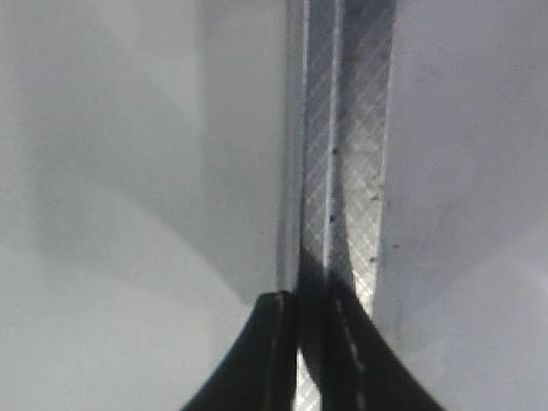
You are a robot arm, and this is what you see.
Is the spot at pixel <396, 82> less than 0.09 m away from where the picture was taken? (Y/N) N
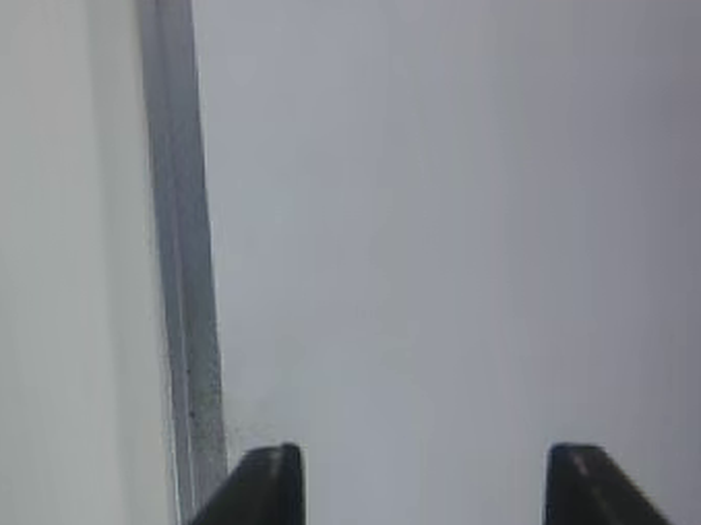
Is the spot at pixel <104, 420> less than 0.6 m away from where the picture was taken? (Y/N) Y
